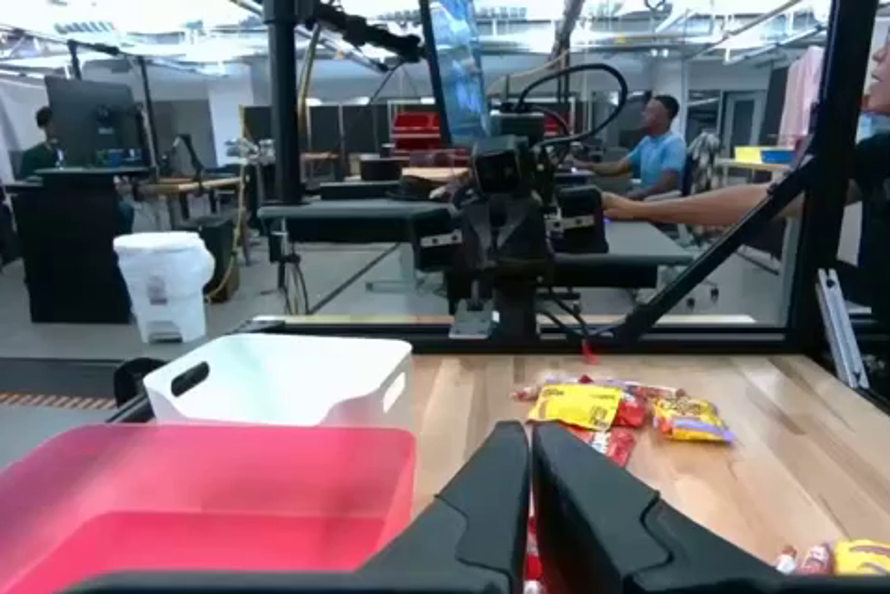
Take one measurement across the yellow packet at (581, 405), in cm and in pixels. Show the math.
True size ≈ 7.7 cm
Edge pixels: (537, 400), (616, 410)
Size in the image = √((616 - 537)² + (410 - 400)²) = 80 px
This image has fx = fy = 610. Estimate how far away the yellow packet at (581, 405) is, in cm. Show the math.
Distance from the camera = focal length · true size / size in the image = 610 · 7.7 / 80 = 58.7 cm
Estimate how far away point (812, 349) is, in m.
0.74
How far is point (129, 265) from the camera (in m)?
3.51
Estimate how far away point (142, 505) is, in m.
0.42
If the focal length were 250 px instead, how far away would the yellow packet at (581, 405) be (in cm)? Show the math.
Distance from the camera = focal length · true size / size in the image = 250 · 7.7 / 80 = 24.1 cm
